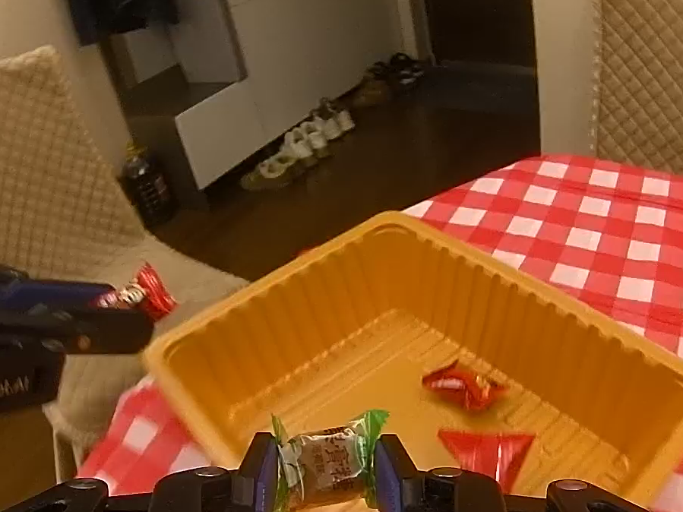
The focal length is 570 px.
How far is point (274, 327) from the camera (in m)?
0.38
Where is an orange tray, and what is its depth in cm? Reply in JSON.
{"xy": [336, 336], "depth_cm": 40.6}
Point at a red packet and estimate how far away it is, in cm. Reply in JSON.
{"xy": [460, 384], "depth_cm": 33.5}
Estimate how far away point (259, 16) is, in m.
2.06
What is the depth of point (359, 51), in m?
2.64
